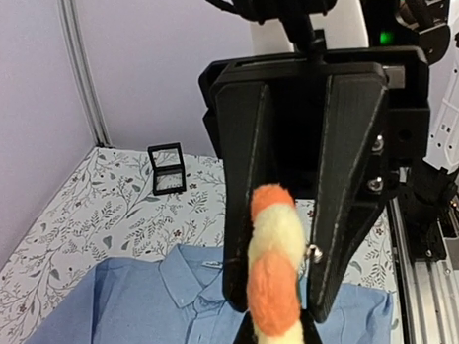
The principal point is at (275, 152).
Please determine the vector pointing from the gripper's fingertips to the collar, with components in centimetres along the camera axes (x right, y down, z forward). Answer: (-13.9, 14.8, 37.5)
